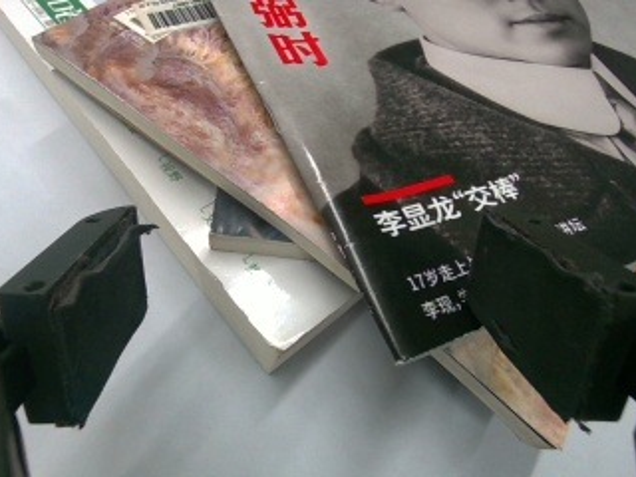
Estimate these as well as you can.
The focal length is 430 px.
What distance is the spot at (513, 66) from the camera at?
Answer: 15.8 cm
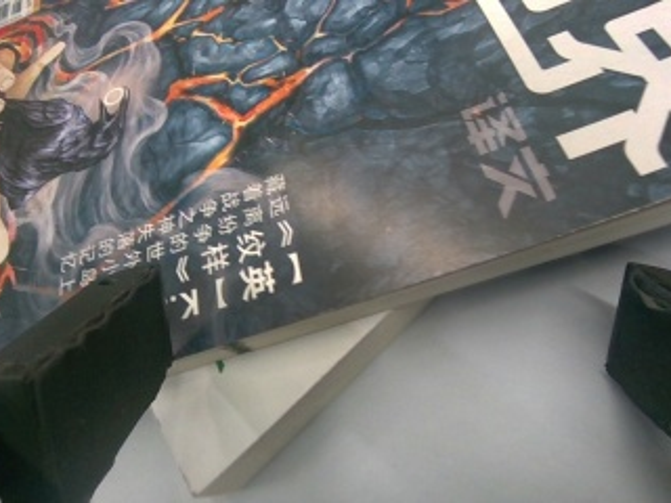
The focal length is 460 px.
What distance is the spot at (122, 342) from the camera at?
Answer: 7.0 cm
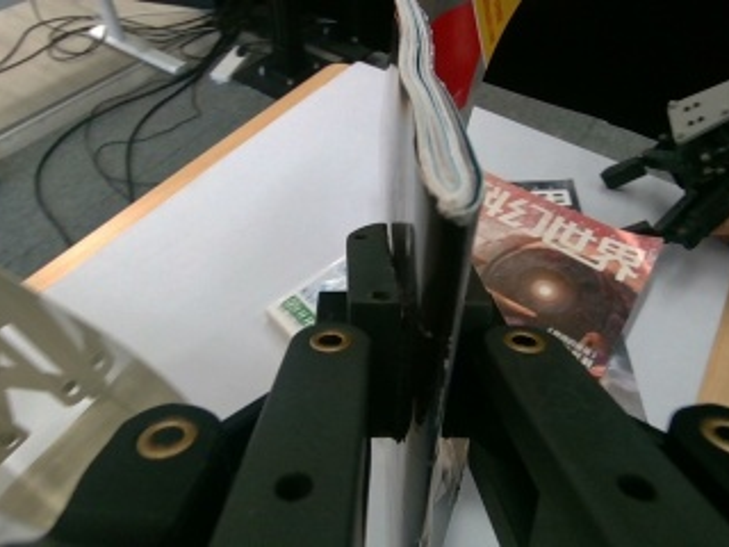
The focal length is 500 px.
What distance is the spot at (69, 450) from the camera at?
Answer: 35.1 cm
